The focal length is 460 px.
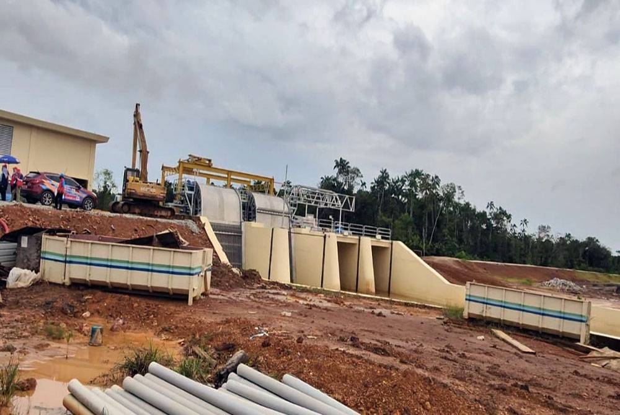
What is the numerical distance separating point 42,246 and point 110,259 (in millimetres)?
2125

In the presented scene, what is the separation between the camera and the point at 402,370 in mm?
7949

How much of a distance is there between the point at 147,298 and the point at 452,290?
59.5 ft

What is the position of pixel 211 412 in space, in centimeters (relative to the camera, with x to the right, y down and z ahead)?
(-106, 221, 500)

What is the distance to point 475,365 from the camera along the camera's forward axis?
9.74 metres

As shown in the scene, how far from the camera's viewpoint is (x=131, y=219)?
2194 cm

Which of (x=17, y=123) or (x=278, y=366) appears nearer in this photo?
(x=278, y=366)

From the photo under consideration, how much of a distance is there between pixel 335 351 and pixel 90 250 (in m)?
8.10

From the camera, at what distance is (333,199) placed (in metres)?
35.3

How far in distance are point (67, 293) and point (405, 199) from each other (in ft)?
202

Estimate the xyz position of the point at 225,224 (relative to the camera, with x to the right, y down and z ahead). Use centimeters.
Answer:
(-531, 107, 2914)

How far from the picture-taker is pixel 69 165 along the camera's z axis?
27859 millimetres

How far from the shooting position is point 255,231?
28.8 metres

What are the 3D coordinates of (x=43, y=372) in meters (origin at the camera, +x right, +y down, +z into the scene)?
(-4.16, 2.58, 7.25)

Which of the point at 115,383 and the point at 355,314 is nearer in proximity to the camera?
the point at 115,383

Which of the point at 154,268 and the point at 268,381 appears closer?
the point at 268,381

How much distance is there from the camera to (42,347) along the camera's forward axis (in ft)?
27.9

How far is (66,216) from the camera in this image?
61.3 ft

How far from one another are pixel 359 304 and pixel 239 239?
1129cm

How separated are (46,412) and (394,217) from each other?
62413 millimetres

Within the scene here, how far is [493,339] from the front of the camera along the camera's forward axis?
1410cm

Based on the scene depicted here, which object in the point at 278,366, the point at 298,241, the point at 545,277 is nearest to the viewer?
the point at 278,366

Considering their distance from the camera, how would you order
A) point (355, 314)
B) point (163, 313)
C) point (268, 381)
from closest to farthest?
point (268, 381) → point (163, 313) → point (355, 314)
